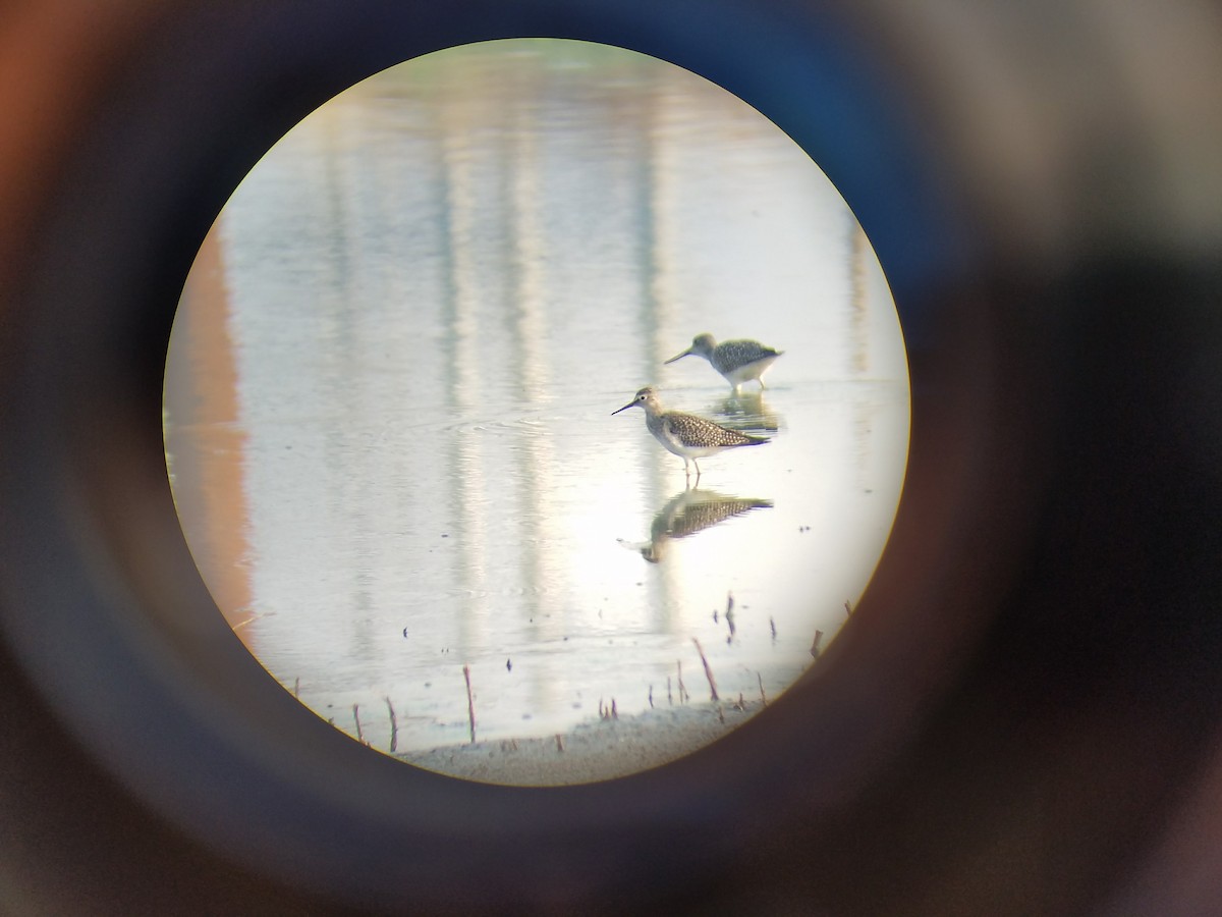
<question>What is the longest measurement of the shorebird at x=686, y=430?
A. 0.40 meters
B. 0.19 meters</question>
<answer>B. 0.19 meters</answer>
